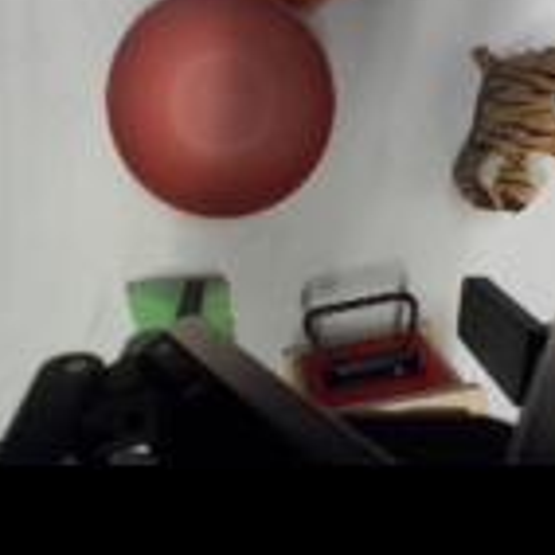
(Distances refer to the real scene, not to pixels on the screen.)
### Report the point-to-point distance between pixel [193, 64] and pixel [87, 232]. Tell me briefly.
My estimate is 18.6 cm.

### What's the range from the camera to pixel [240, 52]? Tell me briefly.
Estimated at 37.7 cm.

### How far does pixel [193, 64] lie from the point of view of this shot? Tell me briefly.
I'd say 37.7 cm.

